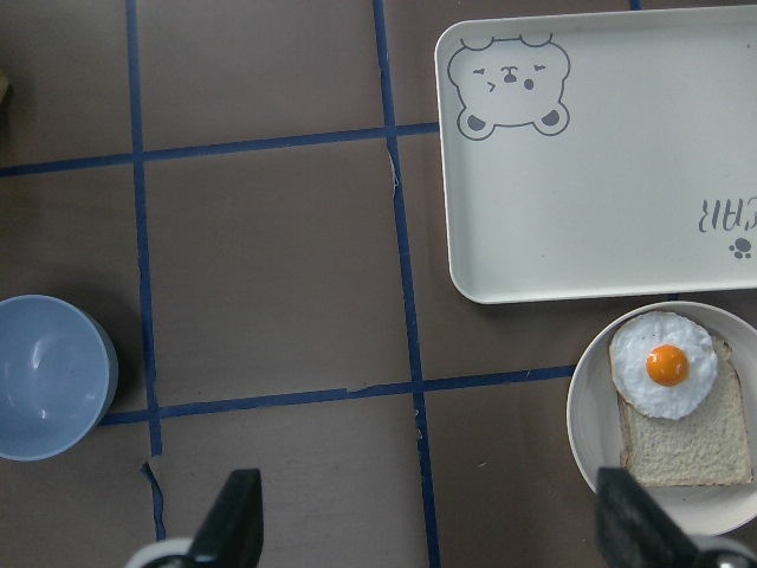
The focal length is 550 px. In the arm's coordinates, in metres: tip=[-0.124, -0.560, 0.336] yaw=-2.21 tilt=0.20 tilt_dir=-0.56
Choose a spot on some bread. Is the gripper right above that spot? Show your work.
Bread: at (700, 449)
Spot straight below the gripper: (402, 383)
Gap right in the image ≈ 0.255 m
Gap up in the image ≈ -0.057 m
Image right, in the arm's axes = (cos(yaw), sin(yaw)) = (cos(-2.21), sin(-2.21)) = (-0.597, -0.803)
Image up, in the arm's axes = (-sin(yaw), cos(yaw)) = (0.803, -0.597)
Move = gap right × image right + gap up × image up = 0.255 × (-0.597, -0.803) + (-0.057) × (0.803, -0.597) = (-0.198, -0.171) m
Target = tip + move = (-0.124, -0.560) + (-0.198, -0.171) = (-0.322, -0.731) m
Length of the move = √((-0.198)² + (-0.171)²) = 0.262 m
Lined up (within 0.02 m)? 0.262 ≥ 0.02, so no
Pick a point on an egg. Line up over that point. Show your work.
Egg: at (664, 360)
Spot straight below the gripper: (402, 383)
Gap right in the image ≈ 0.219 m
Gap up in the image ≈ 0.020 m
Image right, in the arm's axes = (cos(yaw), sin(yaw)) = (cos(-2.21), sin(-2.21)) = (-0.597, -0.803)
Image up, in the arm's axes = (-sin(yaw), cos(yaw)) = (0.803, -0.597)
Move = gap right × image right + gap up × image up = 0.219 × (-0.597, -0.803) + 0.020 × (0.803, -0.597) = (-0.115, -0.188) m
Target = tip + move = (-0.124, -0.560) + (-0.115, -0.188) = (-0.239, -0.748) m
Length of the move = √((-0.115)² + (-0.188)²) = 0.220 m
Lined up before moving (within 0.02 m)? 0.220 ≥ 0.02, so no
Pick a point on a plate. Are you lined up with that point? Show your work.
Plate: at (700, 509)
Spot straight below the gripper: (402, 383)
Gap right in the image ≈ 0.257 m
Gap up in the image ≈ -0.111 m
Image right, in the arm's axes = (cos(yaw), sin(yaw)) = (cos(-2.21), sin(-2.21)) = (-0.597, -0.803)
Image up, in the arm's axes = (-sin(yaw), cos(yaw)) = (0.803, -0.597)
Move = gap right × image right + gap up × image up = 0.257 × (-0.597, -0.803) + (-0.111) × (0.803, -0.597) = (-0.243, -0.140) m
Target = tip + move = (-0.124, -0.560) + (-0.243, -0.140) = (-0.367, -0.700) m
Length of the move = √((-0.243)² + (-0.140)²) = 0.280 m
Lined up (within 0.02 m)? 0.280 ≥ 0.02, so no
